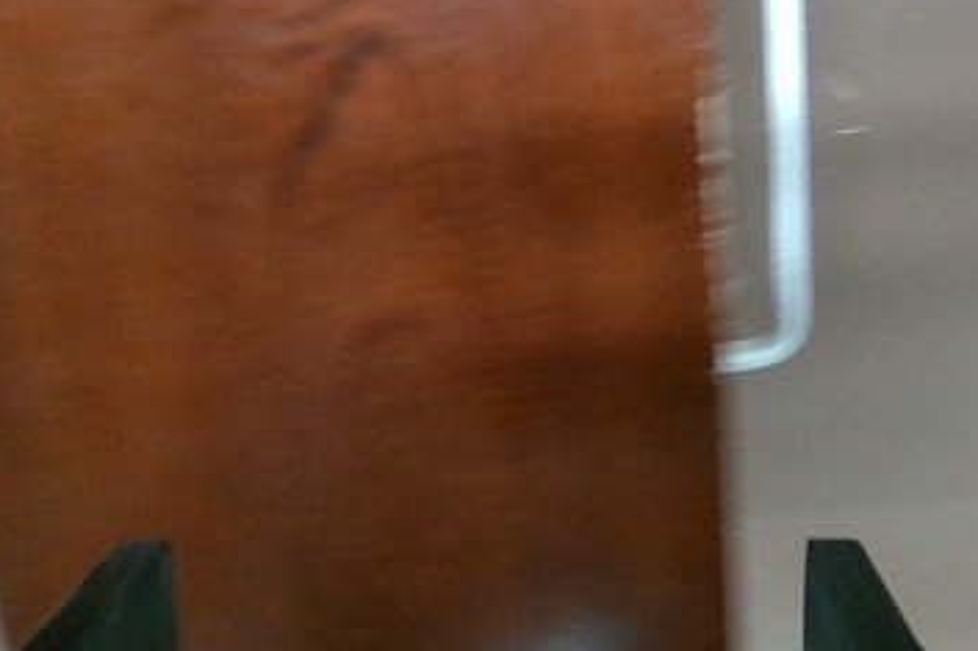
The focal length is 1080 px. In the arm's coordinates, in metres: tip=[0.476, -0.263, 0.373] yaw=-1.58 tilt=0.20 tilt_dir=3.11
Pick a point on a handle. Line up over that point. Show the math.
Handle: pixel (788, 137)
Where the gripper would land: (524, 217)
Error right in the picture ≈ 0.123 m
Error up in the picture ≈ -0.031 m (measured parallel to the ground, though from here the point appears above the landing spot)
Picture right, in the arm's axes = (cos(yaw), sin(yaw)) = (cos(-1.58), sin(-1.58)) = (-0.009, -1.000)
Picture up, in the arm's axes = (-sin(yaw), cos(yaw)) = (1.000, -0.009)
Move = error right × picture right + error up × picture up = 0.123 × (-0.009, -1.000) + (-0.031) × (1.000, -0.009) = (-0.032, -0.123) m
Target = tip + move = (0.476, -0.263) + (-0.032, -0.123) = (0.444, -0.386) m
Length of the move = √((-0.032)² + (-0.123)²) = 0.127 m
Lined up to begin with (within 0.02 m)? 0.127 ≥ 0.02, so no
